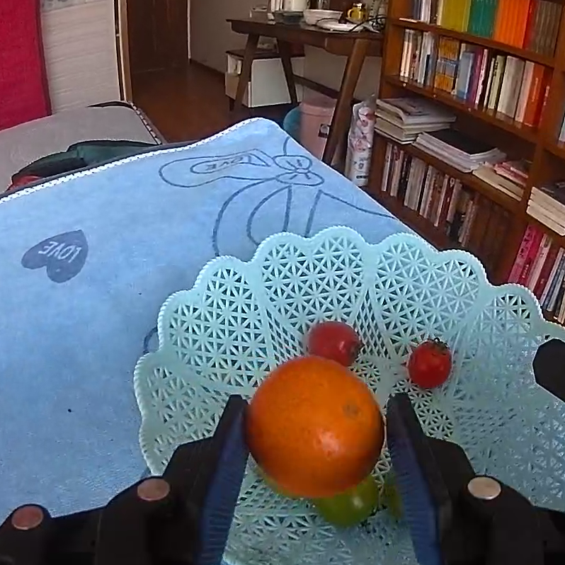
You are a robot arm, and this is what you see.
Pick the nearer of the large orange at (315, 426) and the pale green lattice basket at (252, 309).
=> The large orange
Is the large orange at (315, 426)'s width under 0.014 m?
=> No
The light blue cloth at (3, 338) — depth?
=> Roughly 0.246 m
